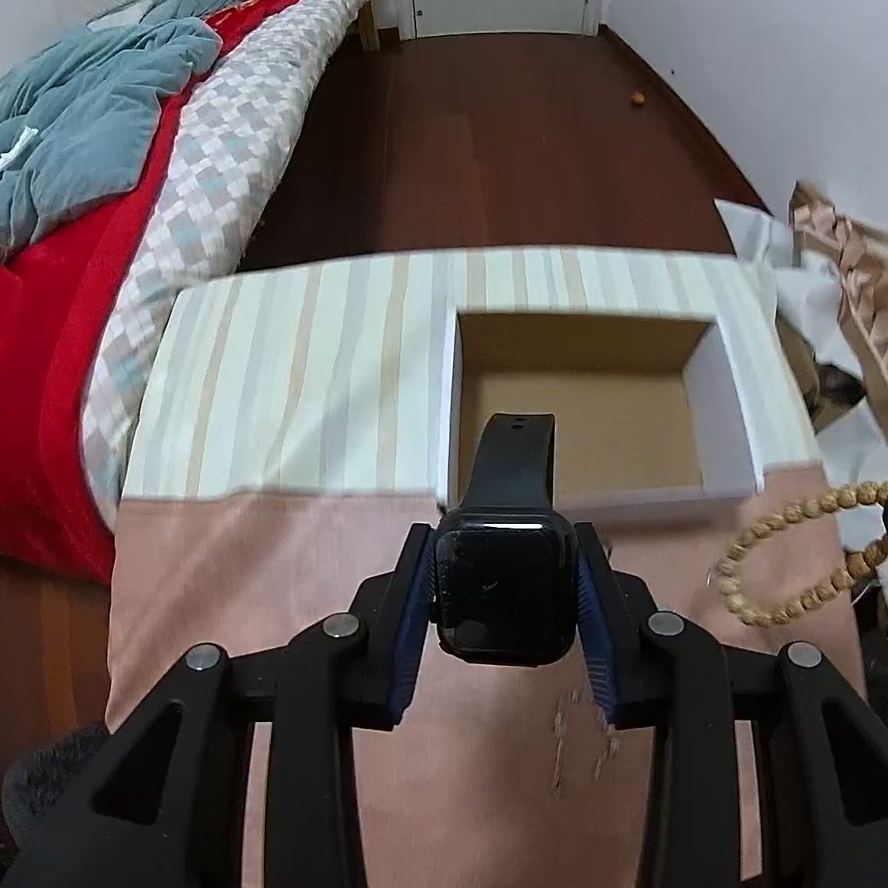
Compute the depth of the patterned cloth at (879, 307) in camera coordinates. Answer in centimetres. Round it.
Around 61 cm.
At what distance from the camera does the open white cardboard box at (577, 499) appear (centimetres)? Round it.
About 23 cm.
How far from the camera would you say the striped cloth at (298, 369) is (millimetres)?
Close to 342 mm.
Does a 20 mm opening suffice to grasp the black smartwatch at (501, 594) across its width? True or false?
false
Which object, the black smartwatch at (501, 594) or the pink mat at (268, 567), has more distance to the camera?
It's the pink mat.
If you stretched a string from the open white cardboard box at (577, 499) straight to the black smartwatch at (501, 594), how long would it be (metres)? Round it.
Around 0.14 m.
